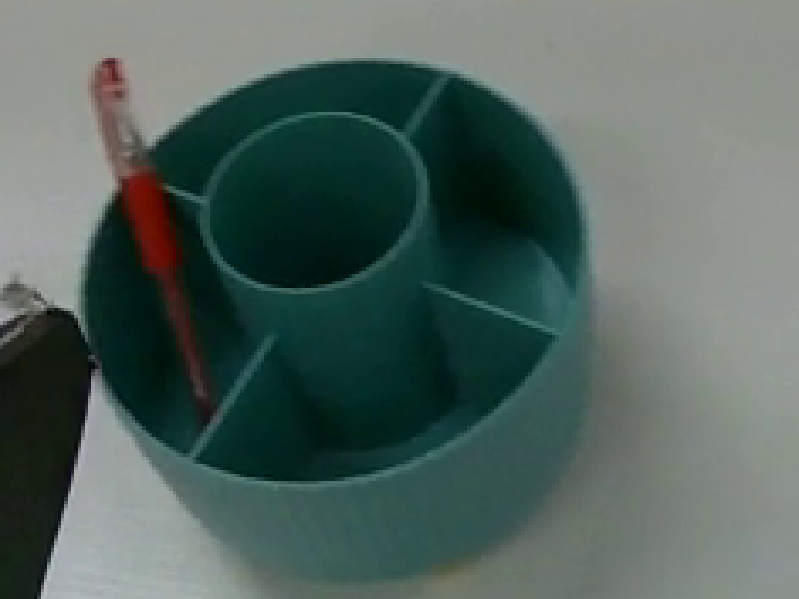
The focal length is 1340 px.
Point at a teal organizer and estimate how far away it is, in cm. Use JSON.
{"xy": [448, 302], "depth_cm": 37.2}
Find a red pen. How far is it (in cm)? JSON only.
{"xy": [147, 201], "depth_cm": 39.8}
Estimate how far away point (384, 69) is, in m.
0.430
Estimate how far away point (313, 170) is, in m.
0.393
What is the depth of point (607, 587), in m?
0.408
